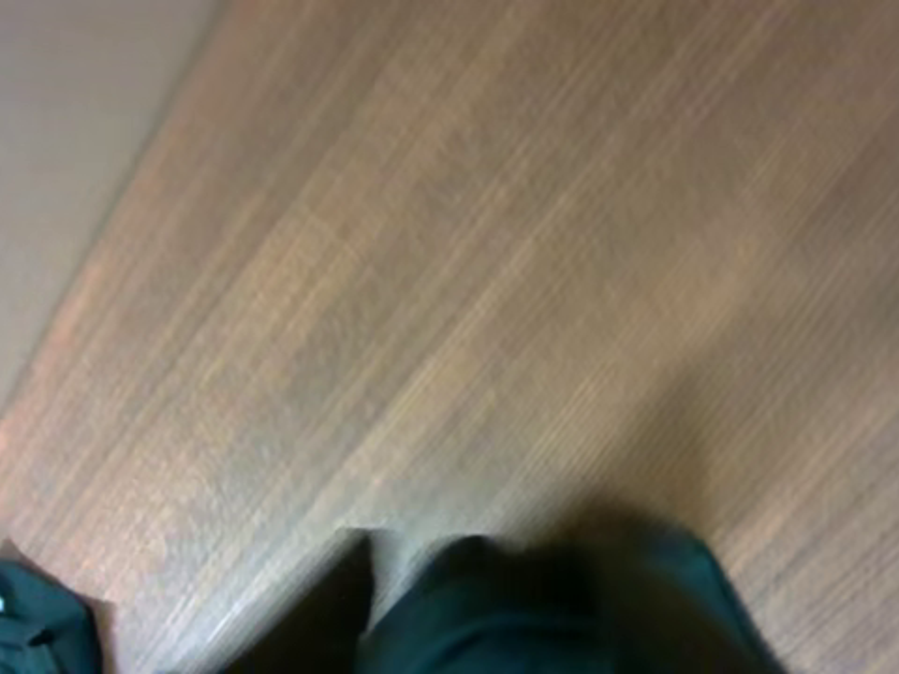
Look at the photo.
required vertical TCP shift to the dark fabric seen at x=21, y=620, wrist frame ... Down 8.8 in.
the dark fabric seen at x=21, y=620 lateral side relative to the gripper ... Left.
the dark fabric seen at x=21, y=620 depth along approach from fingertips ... 6.9 in.
